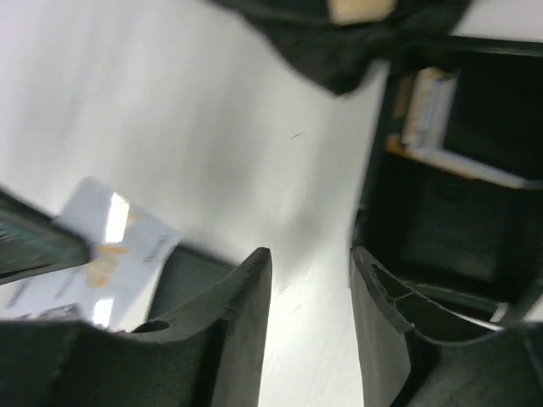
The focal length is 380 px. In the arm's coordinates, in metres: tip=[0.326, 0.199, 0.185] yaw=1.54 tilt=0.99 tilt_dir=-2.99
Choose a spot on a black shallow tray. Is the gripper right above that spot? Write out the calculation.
Black shallow tray: at (461, 232)
Spot straight below the gripper: (367, 246)
Error right in the image: about 0.073 m
Error up in the image: about 0.011 m
Image right, in the arm's axes = (cos(yaw), sin(yaw)) = (cos(1.54), sin(1.54)) = (0.031, 1.000)
Image up, in the arm's axes = (-sin(yaw), cos(yaw)) = (-1.000, 0.031)
Move = error right * image right + error up * image up = 0.073 * (0.031, 1.000) + 0.011 * (-1.000, 0.031) = (-0.009, 0.073) m
Goal = tip + move = (0.326, 0.199) + (-0.009, 0.073) = (0.317, 0.272) m
Length of the move = sqrt((-0.009)^2 + 0.073^2) = 0.074 m
Lined up (within 0.02 m)? 0.074 >= 0.02, so no
